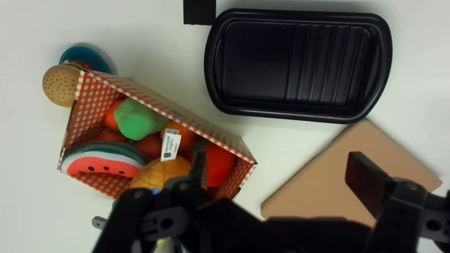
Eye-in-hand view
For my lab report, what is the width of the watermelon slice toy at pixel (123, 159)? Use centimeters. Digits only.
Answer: 4.7
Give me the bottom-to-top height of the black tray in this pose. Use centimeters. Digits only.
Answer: 2.6
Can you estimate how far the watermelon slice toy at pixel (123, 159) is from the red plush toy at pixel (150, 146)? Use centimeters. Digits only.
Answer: 5.4
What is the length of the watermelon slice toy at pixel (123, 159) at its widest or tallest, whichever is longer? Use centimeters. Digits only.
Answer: 11.9
